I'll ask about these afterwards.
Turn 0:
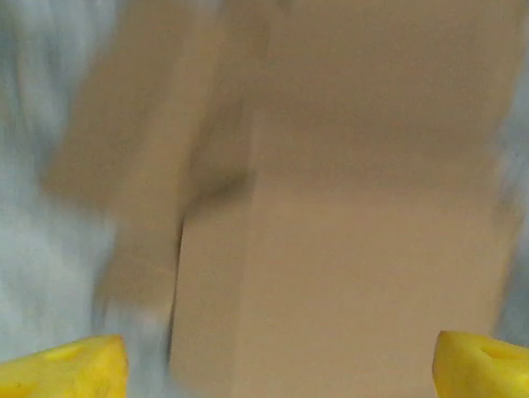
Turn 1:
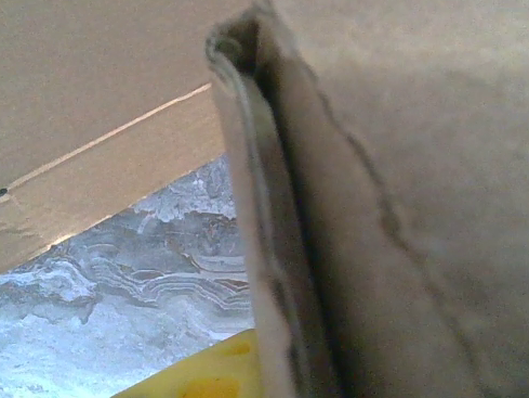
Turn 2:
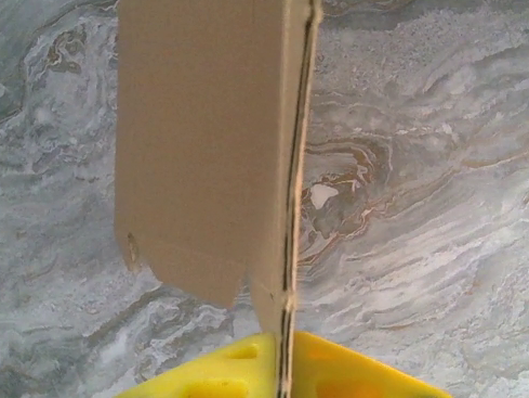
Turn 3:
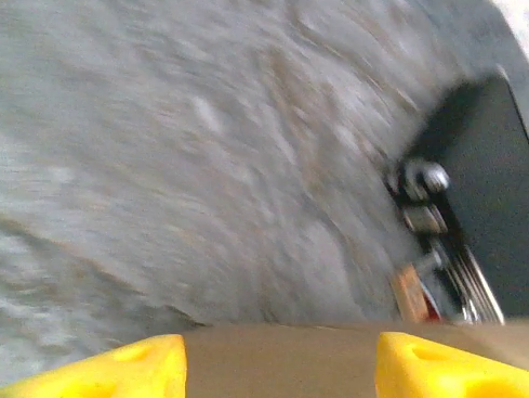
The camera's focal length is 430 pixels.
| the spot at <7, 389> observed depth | 68 mm |
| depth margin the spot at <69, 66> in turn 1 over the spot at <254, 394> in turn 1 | 154 mm |
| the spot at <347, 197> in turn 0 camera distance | 291 mm |
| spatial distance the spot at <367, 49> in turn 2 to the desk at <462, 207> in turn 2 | 142 mm |
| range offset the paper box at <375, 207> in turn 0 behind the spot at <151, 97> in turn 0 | 57 mm |
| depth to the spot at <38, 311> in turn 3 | 253 mm |
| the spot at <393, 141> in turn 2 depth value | 321 mm |
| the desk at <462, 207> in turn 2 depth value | 303 mm |
